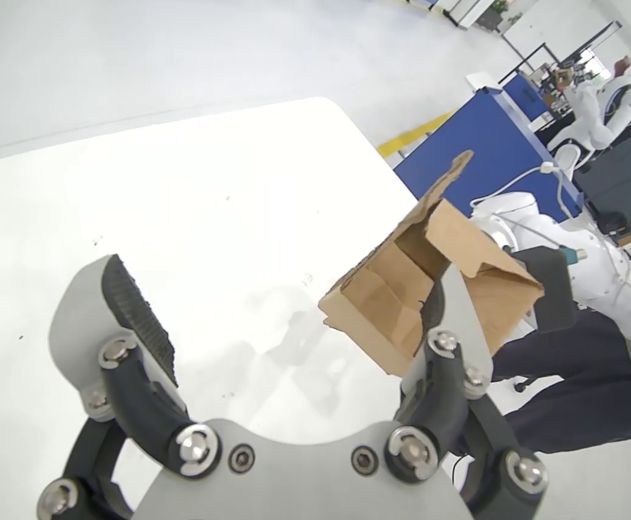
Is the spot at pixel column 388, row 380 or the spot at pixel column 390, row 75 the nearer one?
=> the spot at pixel column 388, row 380
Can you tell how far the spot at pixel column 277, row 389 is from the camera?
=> 33.9 centimeters
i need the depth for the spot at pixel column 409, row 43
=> 386.9 centimeters
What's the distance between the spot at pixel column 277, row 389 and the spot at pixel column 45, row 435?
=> 21.9 centimeters
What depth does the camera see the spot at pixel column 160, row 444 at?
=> 6.2 centimeters
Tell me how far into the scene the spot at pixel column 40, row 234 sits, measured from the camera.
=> 27.0 centimeters
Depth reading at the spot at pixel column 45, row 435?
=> 21.4 centimeters
